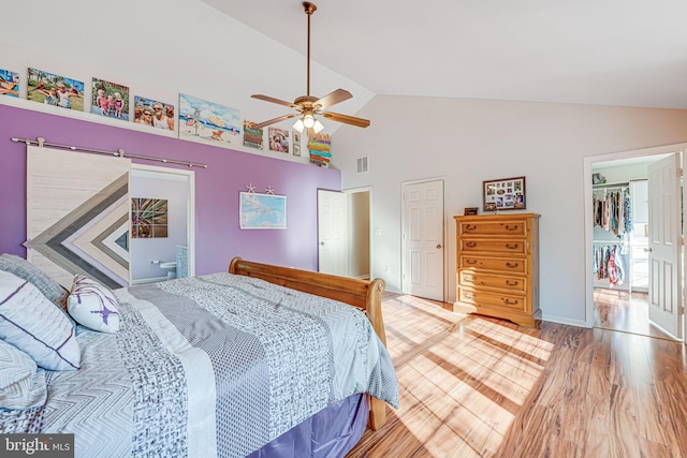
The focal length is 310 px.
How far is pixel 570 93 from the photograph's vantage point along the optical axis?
3203mm

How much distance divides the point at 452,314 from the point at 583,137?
8.31 feet

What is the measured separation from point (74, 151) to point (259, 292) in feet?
9.71

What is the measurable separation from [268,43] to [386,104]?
7.26 feet

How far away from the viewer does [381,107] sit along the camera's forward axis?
5328mm

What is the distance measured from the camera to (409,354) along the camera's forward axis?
2.80 m

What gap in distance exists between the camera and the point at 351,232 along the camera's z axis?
640 cm

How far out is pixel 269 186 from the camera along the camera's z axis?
5070 mm

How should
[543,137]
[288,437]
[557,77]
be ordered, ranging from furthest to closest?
[543,137] → [557,77] → [288,437]

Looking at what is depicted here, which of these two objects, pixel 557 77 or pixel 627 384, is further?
pixel 557 77

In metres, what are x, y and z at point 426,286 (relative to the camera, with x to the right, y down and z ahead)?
(1.30, 0.91, 4.89)

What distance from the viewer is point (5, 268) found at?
5.07 ft

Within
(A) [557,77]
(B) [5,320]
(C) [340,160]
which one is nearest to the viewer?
(B) [5,320]

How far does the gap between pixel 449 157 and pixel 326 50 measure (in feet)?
7.33

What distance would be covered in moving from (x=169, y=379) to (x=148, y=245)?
6.28 metres

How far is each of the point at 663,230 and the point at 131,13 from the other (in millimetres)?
5833

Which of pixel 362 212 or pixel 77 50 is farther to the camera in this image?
pixel 362 212

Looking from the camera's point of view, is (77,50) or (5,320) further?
(77,50)

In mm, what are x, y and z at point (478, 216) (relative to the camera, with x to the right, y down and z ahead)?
(1669, -160, 3865)

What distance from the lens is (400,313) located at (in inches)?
161

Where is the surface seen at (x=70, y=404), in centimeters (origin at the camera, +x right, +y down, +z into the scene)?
(-74, 48, 85)

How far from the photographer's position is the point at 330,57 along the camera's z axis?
376 cm

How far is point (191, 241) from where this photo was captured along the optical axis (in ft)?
13.7
